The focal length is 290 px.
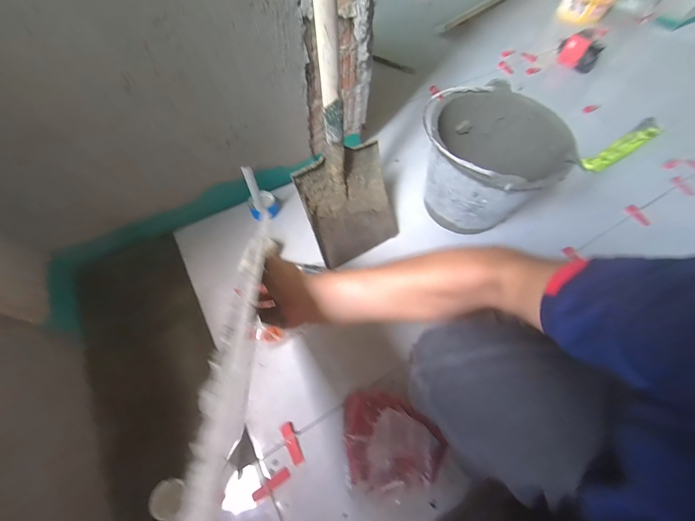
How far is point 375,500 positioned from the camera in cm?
52.9

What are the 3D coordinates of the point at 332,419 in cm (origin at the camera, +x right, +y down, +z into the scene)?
(-3.2, 32.7, 60.1)

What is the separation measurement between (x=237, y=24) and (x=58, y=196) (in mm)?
489

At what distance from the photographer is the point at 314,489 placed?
0.543 metres

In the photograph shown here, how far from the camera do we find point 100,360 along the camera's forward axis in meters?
0.576

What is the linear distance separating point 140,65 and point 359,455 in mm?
796

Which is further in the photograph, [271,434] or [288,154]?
[288,154]

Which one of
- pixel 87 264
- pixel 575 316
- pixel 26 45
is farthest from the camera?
pixel 87 264

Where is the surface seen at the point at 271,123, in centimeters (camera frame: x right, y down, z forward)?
(-18.0, -32.6, 69.8)

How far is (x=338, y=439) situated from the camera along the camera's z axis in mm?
582

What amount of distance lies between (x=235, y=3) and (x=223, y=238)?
53.6cm

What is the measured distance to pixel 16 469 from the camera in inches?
15.10

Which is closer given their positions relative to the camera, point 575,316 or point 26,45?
point 575,316

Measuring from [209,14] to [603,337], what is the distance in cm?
68.0

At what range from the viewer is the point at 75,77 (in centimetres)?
48.0

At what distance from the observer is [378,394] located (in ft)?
1.930

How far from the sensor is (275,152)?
2.501 feet

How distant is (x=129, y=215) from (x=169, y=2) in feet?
1.429

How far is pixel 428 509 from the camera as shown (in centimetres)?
52.6

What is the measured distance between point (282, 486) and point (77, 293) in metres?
0.554

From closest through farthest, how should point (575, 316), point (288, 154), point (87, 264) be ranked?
point (575, 316) → point (87, 264) → point (288, 154)

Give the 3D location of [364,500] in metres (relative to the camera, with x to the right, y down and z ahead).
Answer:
(0.030, 0.430, 0.525)

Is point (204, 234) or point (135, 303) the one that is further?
point (204, 234)
